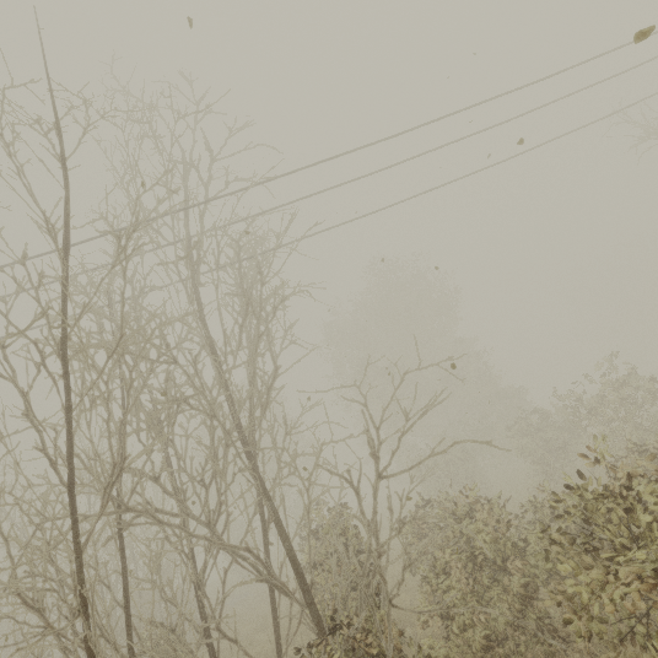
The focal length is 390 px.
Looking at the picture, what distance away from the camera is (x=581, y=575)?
4.83 meters

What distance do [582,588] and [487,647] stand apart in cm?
359

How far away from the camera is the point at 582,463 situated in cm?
1978

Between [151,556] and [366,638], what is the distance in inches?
141

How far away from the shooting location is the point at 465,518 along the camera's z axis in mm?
8449

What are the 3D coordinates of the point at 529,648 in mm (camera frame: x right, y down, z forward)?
(3405, 5489, 7130)

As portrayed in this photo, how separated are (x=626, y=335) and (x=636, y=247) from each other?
12.8m

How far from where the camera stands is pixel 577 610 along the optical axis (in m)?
4.80

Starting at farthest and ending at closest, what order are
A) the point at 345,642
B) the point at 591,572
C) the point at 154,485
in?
the point at 154,485 > the point at 345,642 > the point at 591,572

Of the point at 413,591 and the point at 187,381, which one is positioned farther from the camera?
the point at 413,591

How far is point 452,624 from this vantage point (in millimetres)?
7229

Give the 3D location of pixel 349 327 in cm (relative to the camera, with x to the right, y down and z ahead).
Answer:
(155, -18, 3352)

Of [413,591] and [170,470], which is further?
[413,591]

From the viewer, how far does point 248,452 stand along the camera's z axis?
7.22 metres

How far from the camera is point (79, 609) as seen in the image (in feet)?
11.0

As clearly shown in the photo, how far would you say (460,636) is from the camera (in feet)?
23.4

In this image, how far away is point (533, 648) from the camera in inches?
284

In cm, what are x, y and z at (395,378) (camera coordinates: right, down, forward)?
(441, 337, 2720)

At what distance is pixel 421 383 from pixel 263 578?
88.7 feet

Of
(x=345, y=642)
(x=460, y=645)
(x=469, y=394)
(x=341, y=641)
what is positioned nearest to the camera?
(x=345, y=642)

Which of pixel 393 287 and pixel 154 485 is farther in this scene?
pixel 393 287
